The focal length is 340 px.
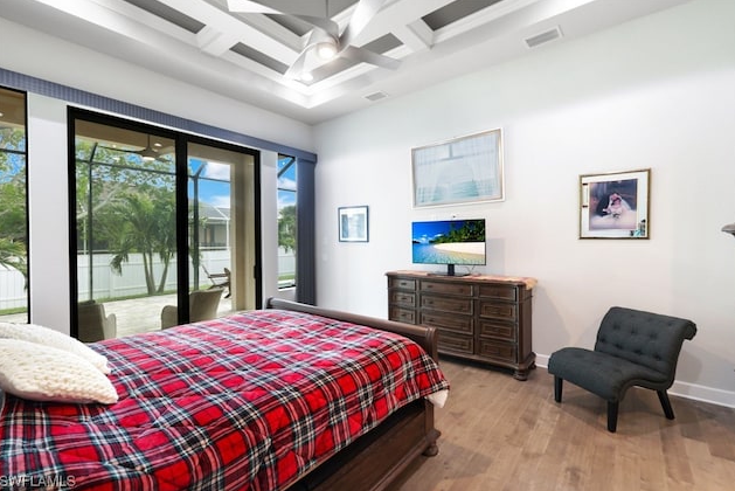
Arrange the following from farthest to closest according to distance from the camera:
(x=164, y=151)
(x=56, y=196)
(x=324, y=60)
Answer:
(x=164, y=151) → (x=56, y=196) → (x=324, y=60)

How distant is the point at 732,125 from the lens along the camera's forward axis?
99.0 inches

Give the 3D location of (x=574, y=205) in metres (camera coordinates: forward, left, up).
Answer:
(3.16, -1.95, 0.38)

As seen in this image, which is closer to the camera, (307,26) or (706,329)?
(706,329)

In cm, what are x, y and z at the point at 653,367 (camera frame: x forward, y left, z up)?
(233, -200, -85)

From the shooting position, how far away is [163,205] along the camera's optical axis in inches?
147

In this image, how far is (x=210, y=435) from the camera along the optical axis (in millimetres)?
1092

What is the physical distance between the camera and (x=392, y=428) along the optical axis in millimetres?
1737

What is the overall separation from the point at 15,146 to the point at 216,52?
1911 millimetres

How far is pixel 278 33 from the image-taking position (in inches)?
130

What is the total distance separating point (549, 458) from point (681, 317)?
1.77m

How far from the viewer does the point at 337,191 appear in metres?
5.11

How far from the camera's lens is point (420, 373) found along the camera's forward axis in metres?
1.91

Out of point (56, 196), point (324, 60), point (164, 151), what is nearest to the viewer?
point (324, 60)

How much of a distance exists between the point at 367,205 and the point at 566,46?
278 cm

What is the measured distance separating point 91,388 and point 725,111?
425 centimetres

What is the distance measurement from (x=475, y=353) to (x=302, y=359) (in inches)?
87.5

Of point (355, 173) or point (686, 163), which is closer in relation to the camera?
point (686, 163)

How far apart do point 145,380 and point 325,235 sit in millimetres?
3893

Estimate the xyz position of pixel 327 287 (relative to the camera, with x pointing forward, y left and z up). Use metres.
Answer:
(5.28, 0.62, -0.65)

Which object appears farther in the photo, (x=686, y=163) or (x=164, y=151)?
(x=164, y=151)

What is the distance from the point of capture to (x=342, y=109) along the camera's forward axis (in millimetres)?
4739

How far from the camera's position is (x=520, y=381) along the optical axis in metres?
3.06
